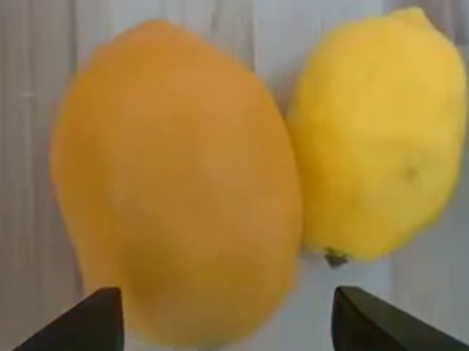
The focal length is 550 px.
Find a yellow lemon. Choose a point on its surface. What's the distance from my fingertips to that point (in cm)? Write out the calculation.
Where the fingertips would meet: at (233, 316), depth ≈ 10.9 cm
Yellow lemon: at (381, 132), depth ≈ 13.0 cm
Ahead = object depth - fingertip depth = 13.0 - 10.9 = 2.1 cm
Right of the fingertips ≈ 3.7 cm
Down from the fingertips ≈ -4.0 cm
Straight-line distance = √(ahead² + right² + down²) = √(2.1² + 3.7² + (-4.0)²) = 5.8 cm
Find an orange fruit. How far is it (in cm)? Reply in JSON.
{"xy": [178, 181], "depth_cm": 11.6}
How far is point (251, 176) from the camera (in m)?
0.119
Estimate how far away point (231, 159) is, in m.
0.118
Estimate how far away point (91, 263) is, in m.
0.128
